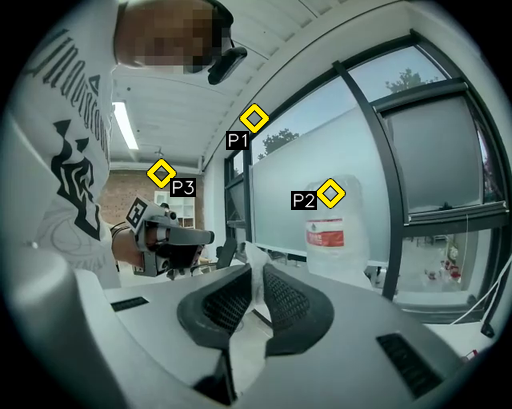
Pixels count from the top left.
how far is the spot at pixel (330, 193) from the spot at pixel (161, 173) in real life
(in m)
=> ~3.83 m
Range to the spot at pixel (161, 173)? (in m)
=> ~2.74 m
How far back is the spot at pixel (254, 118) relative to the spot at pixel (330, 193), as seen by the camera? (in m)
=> ~1.19 m
